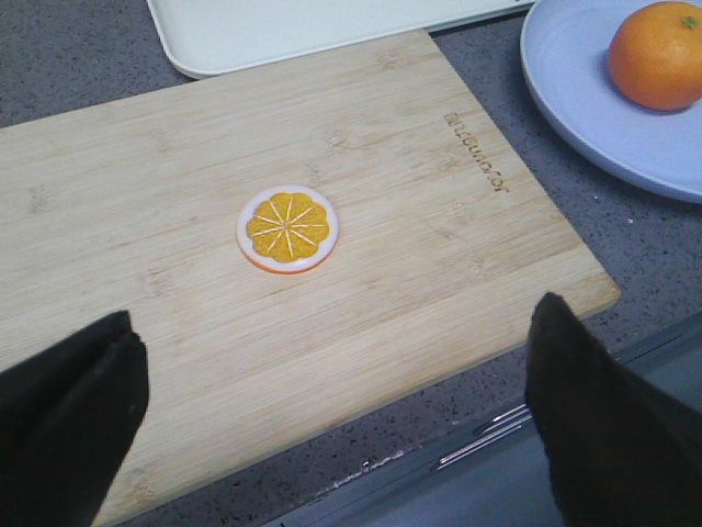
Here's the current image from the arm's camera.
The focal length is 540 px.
width of the orange at (289, 224) in scene: 56 mm
farther item, the orange at (289, 224) vs the plate at (644, 147): The plate
